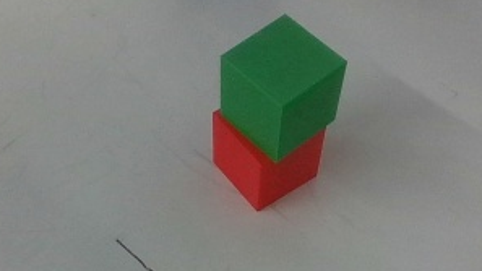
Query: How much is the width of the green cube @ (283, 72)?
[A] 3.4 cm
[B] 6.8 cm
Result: B
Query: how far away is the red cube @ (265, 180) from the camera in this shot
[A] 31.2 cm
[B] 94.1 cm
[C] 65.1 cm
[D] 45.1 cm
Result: D
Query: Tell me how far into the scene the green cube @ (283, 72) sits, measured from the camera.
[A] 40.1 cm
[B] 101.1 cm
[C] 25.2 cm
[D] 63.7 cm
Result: A
